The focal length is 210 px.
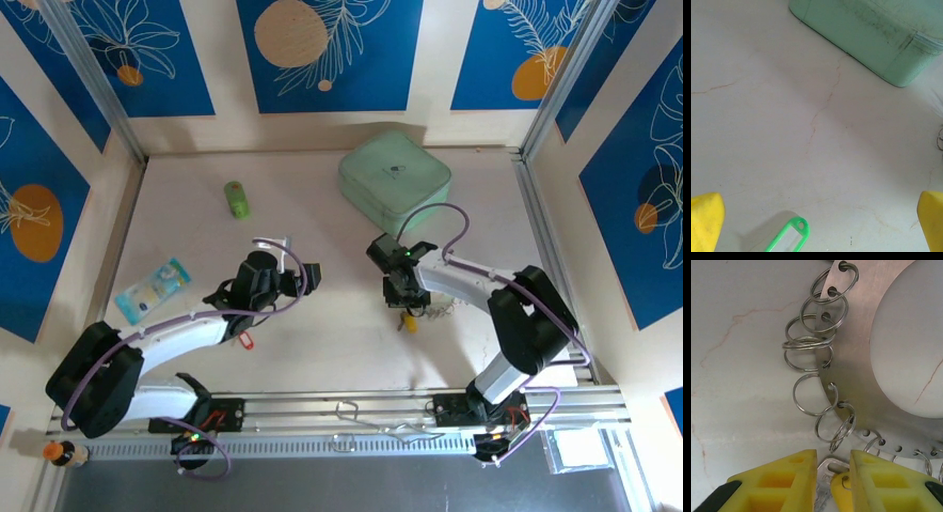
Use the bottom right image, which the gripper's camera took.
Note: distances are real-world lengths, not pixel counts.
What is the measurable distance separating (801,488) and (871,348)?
0.241 feet

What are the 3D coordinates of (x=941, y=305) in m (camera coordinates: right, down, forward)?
(0.063, -0.040, 0.099)

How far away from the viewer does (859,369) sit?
10.5cm

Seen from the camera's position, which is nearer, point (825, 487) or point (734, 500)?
point (734, 500)

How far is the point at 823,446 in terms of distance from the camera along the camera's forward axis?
0.119m

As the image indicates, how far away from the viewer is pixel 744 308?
3.88 inches

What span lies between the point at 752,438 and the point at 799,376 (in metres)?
0.044

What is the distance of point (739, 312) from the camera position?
3.90 inches

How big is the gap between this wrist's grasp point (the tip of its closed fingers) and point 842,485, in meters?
0.035

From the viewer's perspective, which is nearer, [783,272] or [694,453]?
[783,272]

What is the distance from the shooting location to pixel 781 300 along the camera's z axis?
0.321 feet

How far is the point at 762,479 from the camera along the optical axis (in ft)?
0.225

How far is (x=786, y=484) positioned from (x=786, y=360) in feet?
0.189

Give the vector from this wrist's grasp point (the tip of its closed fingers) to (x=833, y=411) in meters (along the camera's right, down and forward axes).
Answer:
(0.001, -0.020, 0.020)

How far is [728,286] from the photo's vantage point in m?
0.096

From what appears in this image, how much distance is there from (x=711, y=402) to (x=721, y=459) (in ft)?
0.114

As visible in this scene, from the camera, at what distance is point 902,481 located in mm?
68

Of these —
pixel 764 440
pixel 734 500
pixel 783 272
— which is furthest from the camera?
pixel 764 440

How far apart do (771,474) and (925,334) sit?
97mm

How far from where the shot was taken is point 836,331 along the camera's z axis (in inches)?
3.94

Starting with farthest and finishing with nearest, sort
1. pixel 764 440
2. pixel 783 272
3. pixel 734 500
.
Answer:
pixel 764 440, pixel 783 272, pixel 734 500

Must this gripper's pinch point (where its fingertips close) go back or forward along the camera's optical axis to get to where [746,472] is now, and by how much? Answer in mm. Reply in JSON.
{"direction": "back", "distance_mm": 22}

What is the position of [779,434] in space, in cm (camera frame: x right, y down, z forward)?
(-2.1, 2.7, 11.6)

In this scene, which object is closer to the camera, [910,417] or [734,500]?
[734,500]

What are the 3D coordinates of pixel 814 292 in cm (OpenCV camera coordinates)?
(-0.1, -4.4, 9.8)

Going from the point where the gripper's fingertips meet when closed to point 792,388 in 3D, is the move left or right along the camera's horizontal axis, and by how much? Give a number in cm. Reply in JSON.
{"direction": "left", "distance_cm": 2.1}

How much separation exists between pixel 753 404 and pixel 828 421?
0.134ft
